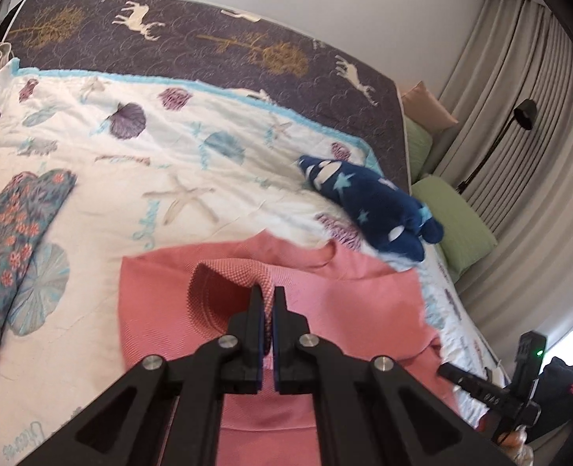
Q1. Is the surface at [390, 370] nearer to the camera than the surface at [196, 147], or the other way round?
A1. surface at [390, 370]

Q2. I want to know how far the surface at [456, 370] is from the surface at [258, 229]. Use centimetres. A rough figure will do. Digits only.
A2. 32

Q3. Who's farther from the camera here, the surface at [251, 341] or the surface at [456, 370]?
A3. surface at [456, 370]

